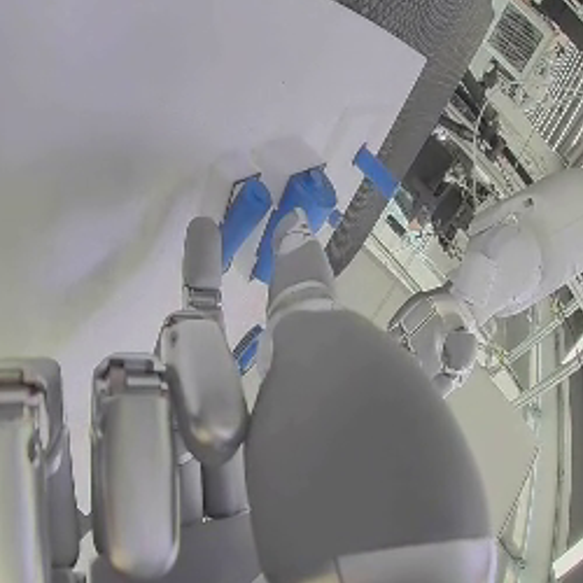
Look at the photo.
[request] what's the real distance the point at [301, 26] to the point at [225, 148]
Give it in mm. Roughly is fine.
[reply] 54
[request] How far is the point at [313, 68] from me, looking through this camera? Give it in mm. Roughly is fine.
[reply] 144
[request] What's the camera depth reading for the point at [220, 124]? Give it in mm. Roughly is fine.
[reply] 116
